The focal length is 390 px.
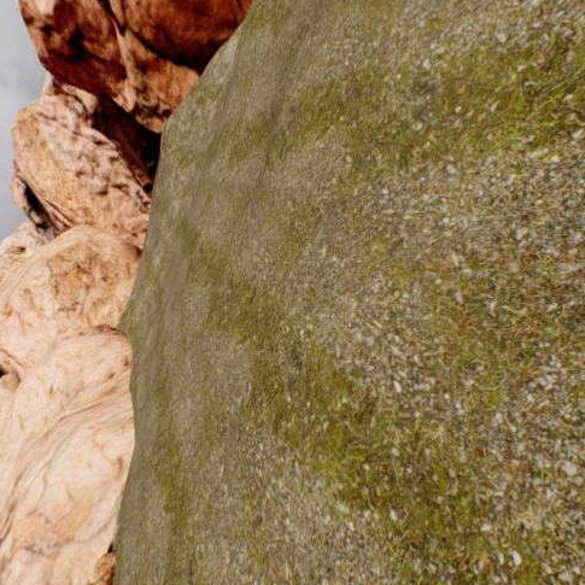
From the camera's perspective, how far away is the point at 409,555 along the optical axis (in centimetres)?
268

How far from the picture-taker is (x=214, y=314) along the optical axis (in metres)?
7.35

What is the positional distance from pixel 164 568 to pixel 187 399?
260cm

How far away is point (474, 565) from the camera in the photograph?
235cm

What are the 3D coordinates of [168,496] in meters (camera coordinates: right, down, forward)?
(-2.08, 3.40, 6.15)

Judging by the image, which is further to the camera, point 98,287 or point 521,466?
point 98,287

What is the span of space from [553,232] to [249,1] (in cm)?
1966

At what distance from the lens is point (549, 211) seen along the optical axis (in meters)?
2.78

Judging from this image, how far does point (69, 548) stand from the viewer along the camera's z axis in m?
9.40

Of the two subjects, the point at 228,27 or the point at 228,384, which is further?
the point at 228,27

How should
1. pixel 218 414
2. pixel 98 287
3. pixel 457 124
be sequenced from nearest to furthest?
1. pixel 457 124
2. pixel 218 414
3. pixel 98 287

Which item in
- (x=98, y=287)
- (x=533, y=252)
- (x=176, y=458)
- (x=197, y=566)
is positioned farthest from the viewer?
(x=98, y=287)

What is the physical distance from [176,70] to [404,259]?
21.8m

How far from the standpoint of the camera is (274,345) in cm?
493

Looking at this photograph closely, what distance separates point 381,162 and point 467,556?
11.7 feet

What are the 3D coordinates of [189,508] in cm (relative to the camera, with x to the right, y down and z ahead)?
(-148, 310, 531)

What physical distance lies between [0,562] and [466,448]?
45.3 ft

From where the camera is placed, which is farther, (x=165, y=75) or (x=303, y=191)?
(x=165, y=75)

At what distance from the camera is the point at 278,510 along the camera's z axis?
12.3 ft

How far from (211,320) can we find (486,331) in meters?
5.40

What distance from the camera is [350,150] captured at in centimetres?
482

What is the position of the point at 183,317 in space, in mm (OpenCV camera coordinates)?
(-2662, 623, 9130)

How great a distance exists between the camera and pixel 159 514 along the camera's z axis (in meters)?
6.19
